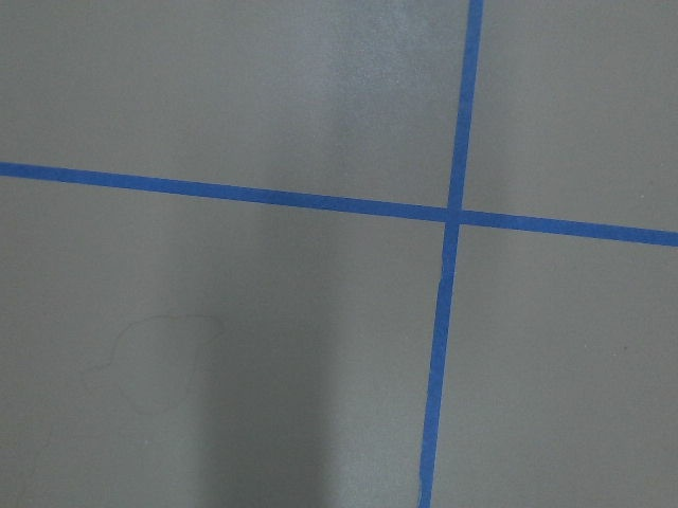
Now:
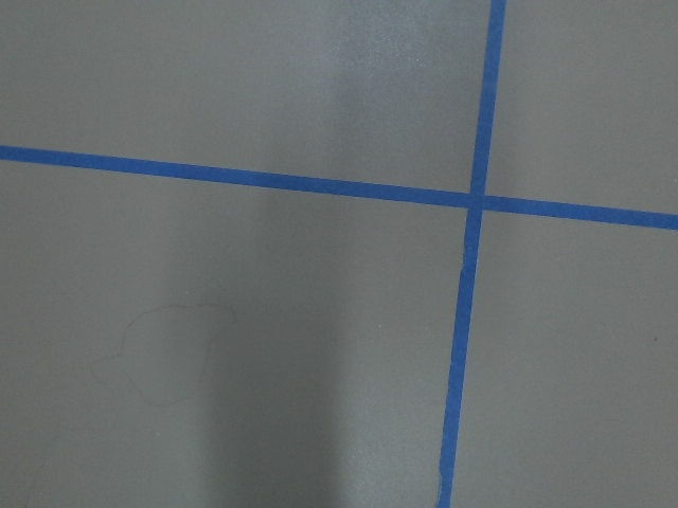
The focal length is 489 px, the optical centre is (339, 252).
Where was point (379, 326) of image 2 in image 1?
[361, 336]
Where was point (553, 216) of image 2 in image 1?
[527, 230]
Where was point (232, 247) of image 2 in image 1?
[220, 259]
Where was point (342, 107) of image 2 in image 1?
[326, 126]
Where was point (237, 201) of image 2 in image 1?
[225, 215]
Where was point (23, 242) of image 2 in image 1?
[17, 255]
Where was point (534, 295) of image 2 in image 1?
[509, 306]
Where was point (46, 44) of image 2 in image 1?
[42, 65]
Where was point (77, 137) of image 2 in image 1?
[71, 153]
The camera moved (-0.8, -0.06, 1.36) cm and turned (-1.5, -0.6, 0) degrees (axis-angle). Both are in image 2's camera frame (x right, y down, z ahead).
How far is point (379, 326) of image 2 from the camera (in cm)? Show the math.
Match in image 1: (361, 336)
Lens distortion: small
Corrected for the turn = (361, 336) rotated by (1.5, 0.6, 0) degrees = (366, 323)
Disparity in x = 366 − 379 = -13 px
Pixels from centre = 366 − 339 = 27 px
Depth = (focal length × move right − pixels from centre × move ahead) ÷ disparity = (489 × (-0.8) − 27 × 1.36) ÷ (-13) = (-391.2 − 36.72) ÷ (-13) = -427.92 ÷ (-13) = 32.9 cm
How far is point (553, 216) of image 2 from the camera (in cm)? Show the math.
Match in image 1: (527, 230)
Lens distortion: small
Corrected for the turn = (527, 230) rotated by (1.5, 0.6, 0) degrees = (533, 217)
Disparity in x = 533 − 553 = -20 px
Pixels from centre = 533 − 339 = 194 px
Depth = (focal length × move right − pixels from centre × move ahead) ÷ disparity = (489 × (-0.8) − 194 × 1.36) ÷ (-20) = (-391.2 − 263.84) ÷ (-20) = -655.04 ÷ (-20) = 32.8 cm
